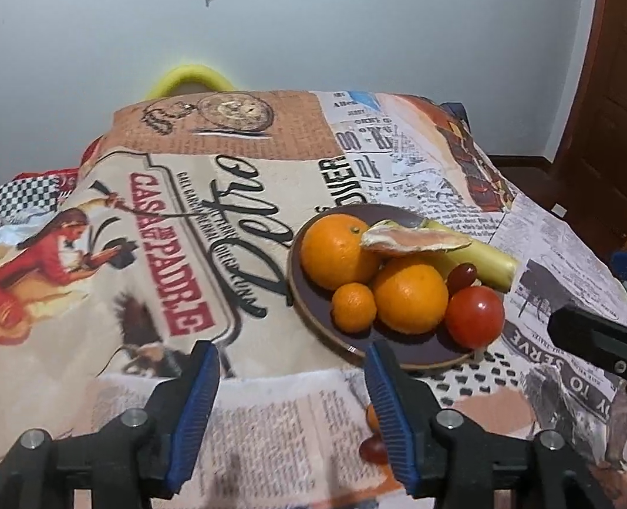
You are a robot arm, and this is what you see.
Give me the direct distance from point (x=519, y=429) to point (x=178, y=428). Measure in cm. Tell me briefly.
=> Around 26.5 centimeters.
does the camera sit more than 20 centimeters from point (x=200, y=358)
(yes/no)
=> No
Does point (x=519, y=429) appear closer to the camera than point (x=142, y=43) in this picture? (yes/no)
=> Yes
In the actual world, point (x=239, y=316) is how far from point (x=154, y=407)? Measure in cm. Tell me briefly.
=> Best guess: 19.8 centimeters.
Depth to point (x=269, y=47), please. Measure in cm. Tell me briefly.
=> Somewhere near 117.0 centimeters.
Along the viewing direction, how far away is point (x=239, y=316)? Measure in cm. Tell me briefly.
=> Roughly 27.6 centimeters.
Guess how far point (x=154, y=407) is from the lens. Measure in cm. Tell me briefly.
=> About 7.9 centimeters.
